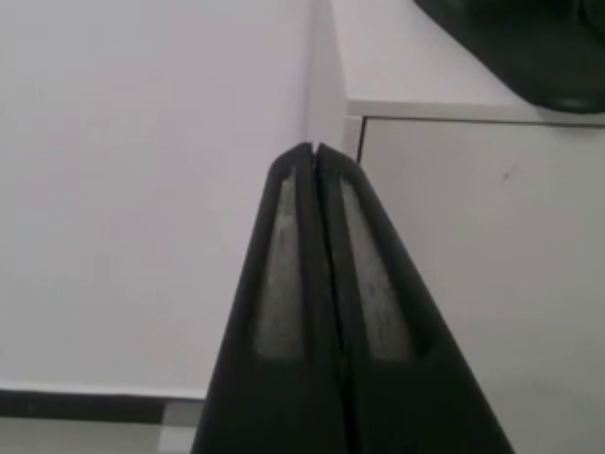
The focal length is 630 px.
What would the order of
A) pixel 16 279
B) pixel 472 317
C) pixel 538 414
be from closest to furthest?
pixel 472 317 → pixel 538 414 → pixel 16 279

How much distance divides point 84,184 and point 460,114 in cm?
40.8

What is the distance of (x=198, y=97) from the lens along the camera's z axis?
52.5cm

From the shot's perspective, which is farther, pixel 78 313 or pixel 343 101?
pixel 78 313

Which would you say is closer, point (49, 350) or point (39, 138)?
point (39, 138)

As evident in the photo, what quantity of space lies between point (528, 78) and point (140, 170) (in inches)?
15.17

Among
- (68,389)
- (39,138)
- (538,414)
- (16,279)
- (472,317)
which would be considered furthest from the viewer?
(68,389)

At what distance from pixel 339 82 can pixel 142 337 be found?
20.08 inches

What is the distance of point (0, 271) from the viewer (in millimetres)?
646

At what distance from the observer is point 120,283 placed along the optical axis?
0.664m

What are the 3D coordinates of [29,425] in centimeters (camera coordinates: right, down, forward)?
(-35.3, 25.7, 80.2)

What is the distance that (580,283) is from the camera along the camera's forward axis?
0.354 meters

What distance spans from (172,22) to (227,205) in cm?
18.5

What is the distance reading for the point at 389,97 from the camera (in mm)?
271

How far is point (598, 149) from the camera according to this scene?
0.295 meters

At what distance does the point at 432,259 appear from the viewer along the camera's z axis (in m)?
0.333

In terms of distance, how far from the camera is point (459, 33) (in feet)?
1.045

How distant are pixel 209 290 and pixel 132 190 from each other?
0.150m

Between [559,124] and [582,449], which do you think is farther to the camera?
[582,449]

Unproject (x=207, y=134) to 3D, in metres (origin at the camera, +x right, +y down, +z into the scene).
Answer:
(-0.085, -0.082, 0.548)

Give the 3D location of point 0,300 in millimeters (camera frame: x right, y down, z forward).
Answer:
(-332, 81, 675)

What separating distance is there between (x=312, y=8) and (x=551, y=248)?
261 millimetres

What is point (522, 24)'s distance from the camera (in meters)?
0.316
